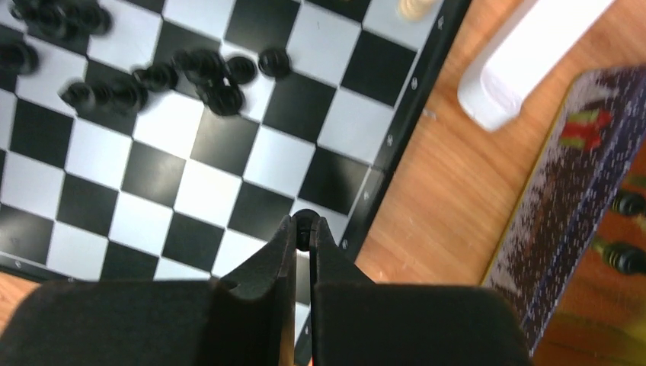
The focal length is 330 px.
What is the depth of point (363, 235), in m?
0.191
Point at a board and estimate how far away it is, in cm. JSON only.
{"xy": [148, 196], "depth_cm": 18.5}
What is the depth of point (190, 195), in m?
0.184
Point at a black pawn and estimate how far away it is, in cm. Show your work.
Location: (274, 62)
Endpoints: (258, 63), (290, 63)
Span in pixels = 290 - 258 = 32 px
Real span: about 1.6 cm
Depth = focal length * real span / span in pixels = 330 * 1.6 / 32 = 16.5 cm
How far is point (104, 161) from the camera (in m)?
0.180
